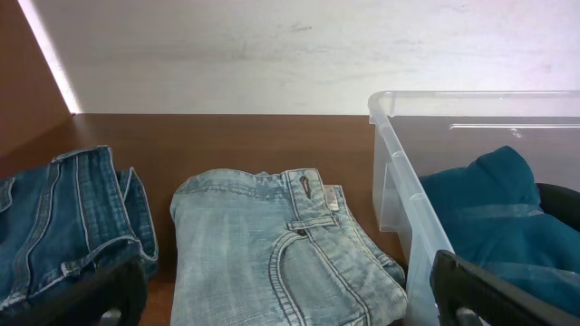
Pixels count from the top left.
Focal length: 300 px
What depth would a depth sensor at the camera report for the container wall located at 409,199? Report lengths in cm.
19 centimetres
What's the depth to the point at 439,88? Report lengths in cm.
58 centimetres
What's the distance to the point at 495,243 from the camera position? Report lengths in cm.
23 centimetres
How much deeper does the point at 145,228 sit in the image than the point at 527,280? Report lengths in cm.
9 centimetres
